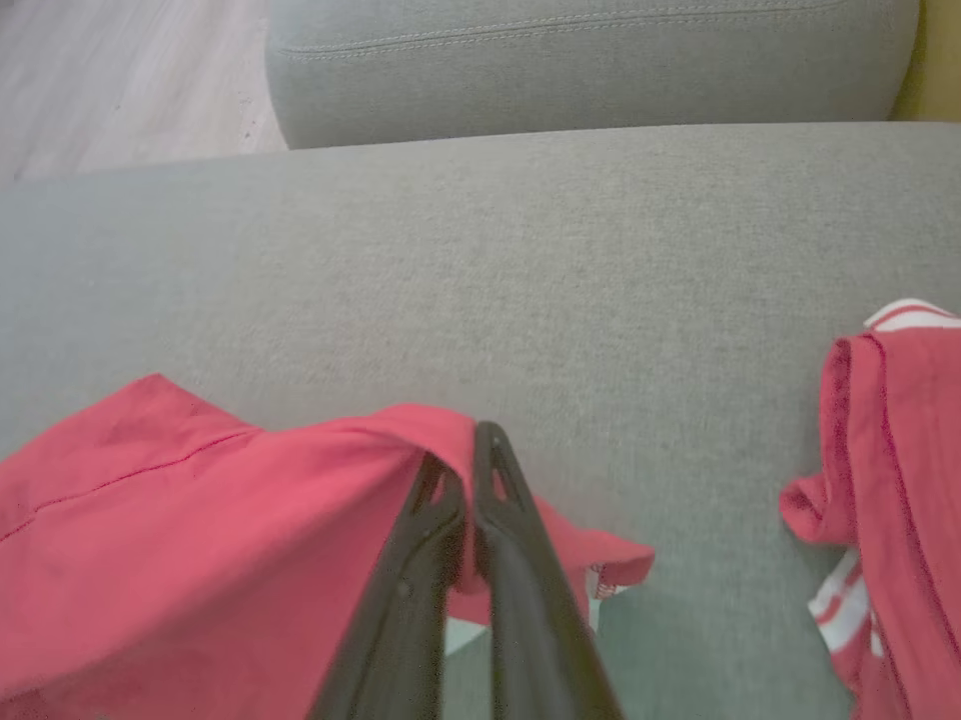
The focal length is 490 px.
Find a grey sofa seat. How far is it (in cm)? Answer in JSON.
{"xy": [393, 71], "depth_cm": 42.5}
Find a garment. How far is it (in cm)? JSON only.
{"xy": [954, 488], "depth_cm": 14.7}
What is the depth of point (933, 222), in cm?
22.0
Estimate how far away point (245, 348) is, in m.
0.274
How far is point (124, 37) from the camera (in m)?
1.169
